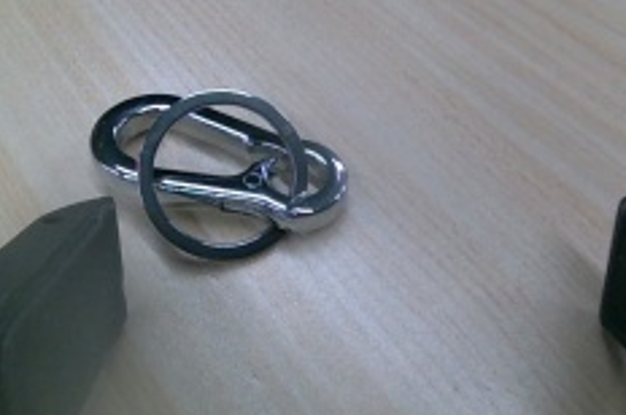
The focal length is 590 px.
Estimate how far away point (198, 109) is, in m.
0.115
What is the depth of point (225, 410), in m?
0.094
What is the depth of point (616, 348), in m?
0.099
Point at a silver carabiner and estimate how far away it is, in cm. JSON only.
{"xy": [238, 192], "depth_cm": 10.7}
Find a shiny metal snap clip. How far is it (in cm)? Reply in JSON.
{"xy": [298, 208], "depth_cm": 10.6}
